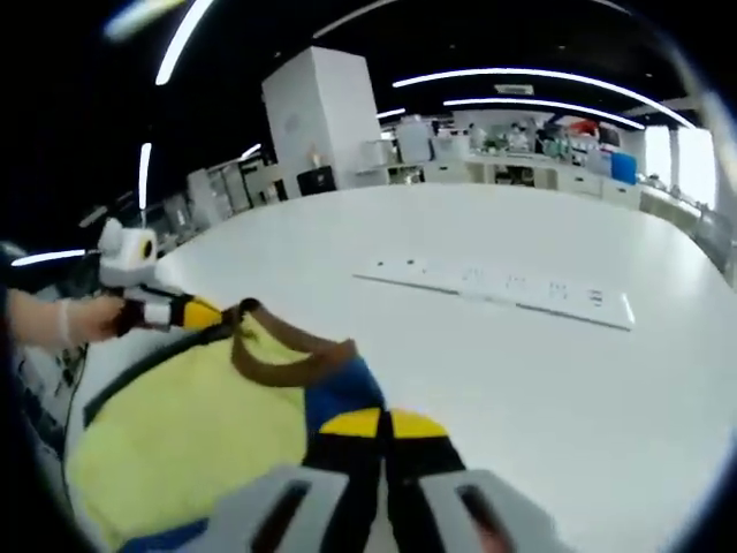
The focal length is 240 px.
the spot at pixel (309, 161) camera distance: 2424 mm.
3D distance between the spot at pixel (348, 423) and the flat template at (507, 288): 179 mm.
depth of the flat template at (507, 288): 200 mm.
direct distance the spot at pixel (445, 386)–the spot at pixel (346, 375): 59 mm.
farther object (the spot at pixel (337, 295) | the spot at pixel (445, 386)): The spot at pixel (337, 295).
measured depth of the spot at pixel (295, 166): 2556 mm.
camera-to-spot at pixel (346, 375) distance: 139 mm.
